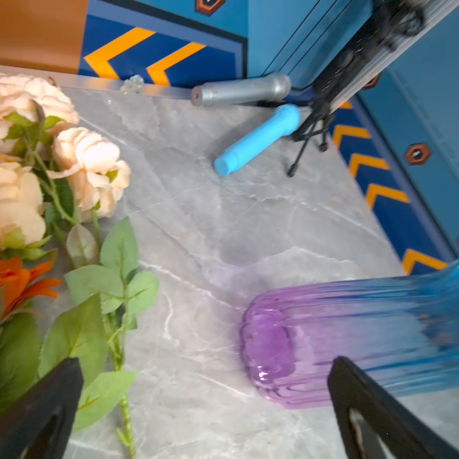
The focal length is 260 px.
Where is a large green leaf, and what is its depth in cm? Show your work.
Pixel: (119, 251)
Edges: (106, 236), (138, 257)
Span in the image = √((138 - 106)² + (257 - 236)²) = 38 px
Real span ≈ 3.2 cm
Distance from the camera = focal length × real span / span in the image = 260 × 3.2 / 38 = 21.9 cm
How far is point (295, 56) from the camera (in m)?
0.482
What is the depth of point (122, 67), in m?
0.340
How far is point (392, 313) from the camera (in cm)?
16.9
